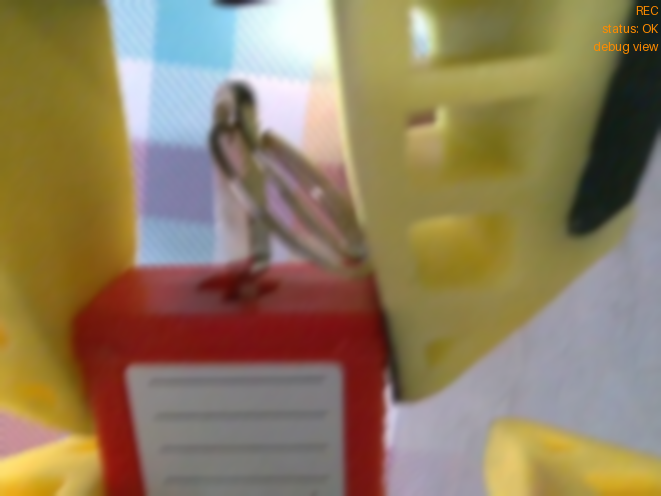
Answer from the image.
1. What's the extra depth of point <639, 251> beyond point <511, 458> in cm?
15.8 cm
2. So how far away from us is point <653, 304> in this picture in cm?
22.7 cm
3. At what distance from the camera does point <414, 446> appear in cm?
55.9 cm
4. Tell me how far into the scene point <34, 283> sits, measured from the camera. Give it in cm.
5.7 cm
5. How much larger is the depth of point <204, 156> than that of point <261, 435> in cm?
52.1 cm
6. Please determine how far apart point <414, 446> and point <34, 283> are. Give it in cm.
56.0 cm
